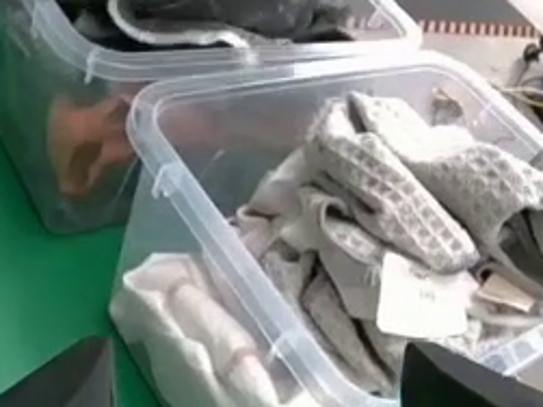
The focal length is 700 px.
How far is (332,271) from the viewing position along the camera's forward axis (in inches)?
10.26

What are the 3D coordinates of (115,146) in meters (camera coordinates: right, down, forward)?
(-0.071, -0.026, 0.318)

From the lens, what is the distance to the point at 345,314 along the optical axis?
25.8 cm

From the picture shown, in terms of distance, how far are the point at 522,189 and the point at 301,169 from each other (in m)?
0.082

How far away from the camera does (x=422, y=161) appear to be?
268 mm

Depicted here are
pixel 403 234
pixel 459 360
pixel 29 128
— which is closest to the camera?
pixel 459 360

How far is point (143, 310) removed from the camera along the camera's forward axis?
284 millimetres

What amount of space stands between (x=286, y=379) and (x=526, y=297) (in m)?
0.106

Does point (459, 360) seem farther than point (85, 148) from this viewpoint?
No

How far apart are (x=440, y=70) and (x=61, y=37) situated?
192 mm

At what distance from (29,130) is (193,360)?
0.525 feet

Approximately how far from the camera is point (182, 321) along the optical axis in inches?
10.46

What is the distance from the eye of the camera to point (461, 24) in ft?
10.155

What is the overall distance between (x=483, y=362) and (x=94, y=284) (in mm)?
214

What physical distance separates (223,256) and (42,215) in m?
0.188

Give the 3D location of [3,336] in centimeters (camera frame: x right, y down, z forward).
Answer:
(-12.9, 6.4, 32.5)

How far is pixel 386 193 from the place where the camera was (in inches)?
9.88

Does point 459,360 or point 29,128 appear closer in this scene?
point 459,360

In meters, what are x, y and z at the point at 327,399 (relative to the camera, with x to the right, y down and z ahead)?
(0.015, 0.052, 0.189)

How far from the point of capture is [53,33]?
0.877 feet

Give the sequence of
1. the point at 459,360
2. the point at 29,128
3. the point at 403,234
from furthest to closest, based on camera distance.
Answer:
the point at 29,128
the point at 403,234
the point at 459,360

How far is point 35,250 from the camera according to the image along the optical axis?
369 mm
